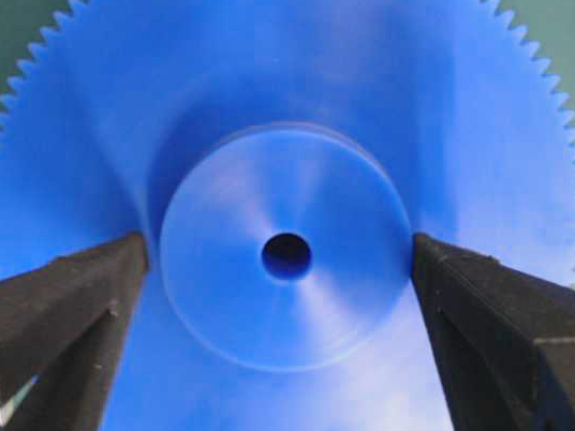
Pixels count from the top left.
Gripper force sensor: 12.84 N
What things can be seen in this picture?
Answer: A blue toothed gear with a round hub, two dark gripper fingers, and a green surface
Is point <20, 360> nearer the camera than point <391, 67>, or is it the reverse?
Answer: point <20, 360>
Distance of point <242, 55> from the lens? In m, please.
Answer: 0.165 m
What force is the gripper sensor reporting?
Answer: The gripper force sensor reports 12.84 N.
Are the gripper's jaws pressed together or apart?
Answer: Apart
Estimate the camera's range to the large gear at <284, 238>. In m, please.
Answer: 0.177 m
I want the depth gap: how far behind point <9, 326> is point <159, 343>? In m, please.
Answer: 0.079 m
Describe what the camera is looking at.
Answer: The camera looks closely at a shiny blue gear with small teeth around its rim and a raised round hub with a hole in the middle. Two dark gripper fingers reach in from the left and right on either side of the hub. A bit of dark green background shows at the upper corners.
